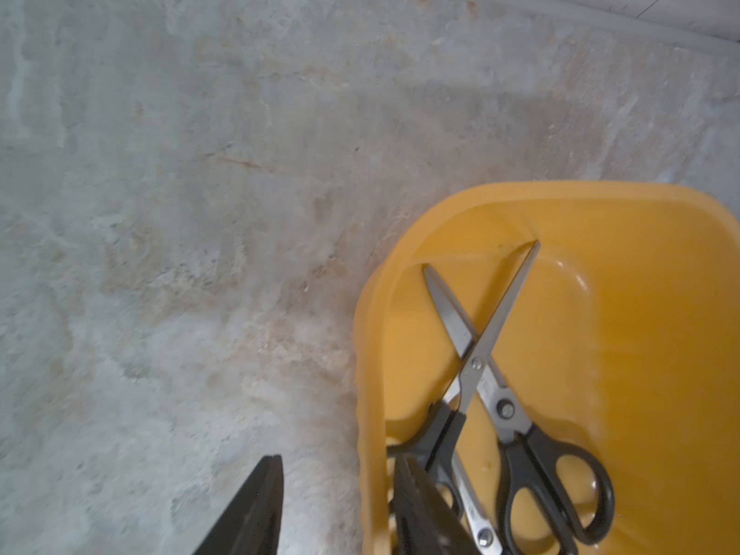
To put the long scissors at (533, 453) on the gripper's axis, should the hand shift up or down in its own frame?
down
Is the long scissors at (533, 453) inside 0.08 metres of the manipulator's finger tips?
no
